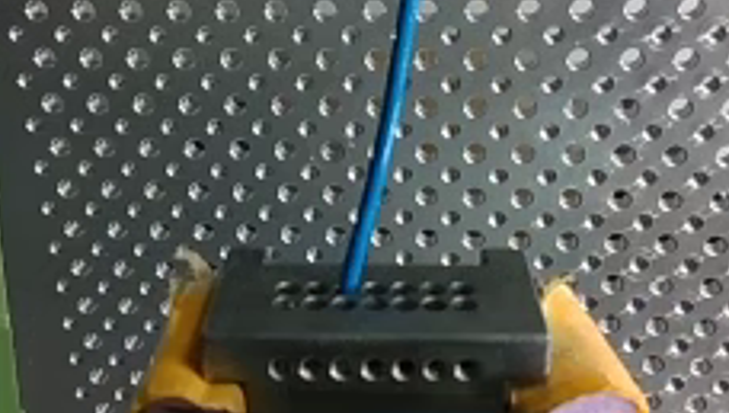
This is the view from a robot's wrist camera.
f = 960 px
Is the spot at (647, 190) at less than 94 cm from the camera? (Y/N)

Y.

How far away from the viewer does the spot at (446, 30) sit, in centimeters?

It's 38.2 cm away.

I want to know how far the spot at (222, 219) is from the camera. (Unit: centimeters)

Looks like 42.6 cm.

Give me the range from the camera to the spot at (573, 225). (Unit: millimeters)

The depth is 408 mm.

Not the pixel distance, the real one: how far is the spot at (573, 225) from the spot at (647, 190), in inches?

roughly 1.3 in

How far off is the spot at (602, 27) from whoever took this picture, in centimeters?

Depth: 37.2 cm.

